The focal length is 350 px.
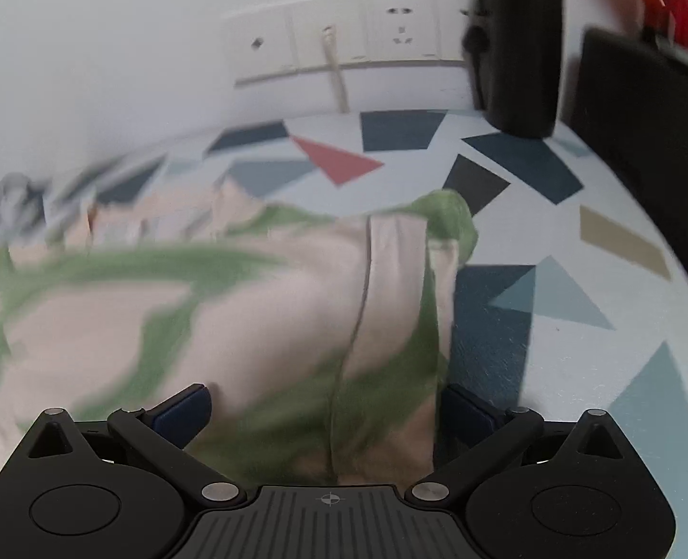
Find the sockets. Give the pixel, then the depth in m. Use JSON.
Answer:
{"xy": [343, 36], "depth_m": 0.356}

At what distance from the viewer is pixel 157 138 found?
454 mm

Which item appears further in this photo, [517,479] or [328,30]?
[328,30]

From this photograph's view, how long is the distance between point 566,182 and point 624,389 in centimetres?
20.4

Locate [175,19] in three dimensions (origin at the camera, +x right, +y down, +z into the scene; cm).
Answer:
(-20.8, -33.9, 33.0)

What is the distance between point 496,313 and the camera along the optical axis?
0.615ft

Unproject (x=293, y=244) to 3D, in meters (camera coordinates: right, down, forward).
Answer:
(-0.030, -0.021, 0.210)

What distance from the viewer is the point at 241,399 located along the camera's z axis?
0.144m

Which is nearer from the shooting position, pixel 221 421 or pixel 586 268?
pixel 221 421

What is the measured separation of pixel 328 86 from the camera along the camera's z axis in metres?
0.405

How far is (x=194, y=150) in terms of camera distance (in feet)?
1.326

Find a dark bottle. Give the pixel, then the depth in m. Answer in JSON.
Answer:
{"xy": [519, 49], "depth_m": 0.275}

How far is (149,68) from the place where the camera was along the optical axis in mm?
374

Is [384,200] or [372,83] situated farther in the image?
[372,83]

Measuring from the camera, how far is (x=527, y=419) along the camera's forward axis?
7.9 centimetres

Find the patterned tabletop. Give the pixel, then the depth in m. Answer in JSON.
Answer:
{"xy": [557, 236], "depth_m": 0.226}

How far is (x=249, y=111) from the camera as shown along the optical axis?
431 mm

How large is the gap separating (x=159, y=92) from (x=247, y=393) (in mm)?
461

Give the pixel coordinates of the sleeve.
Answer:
(399, 274)

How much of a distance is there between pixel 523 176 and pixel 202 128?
0.414 metres

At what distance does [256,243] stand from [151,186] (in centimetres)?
22.8
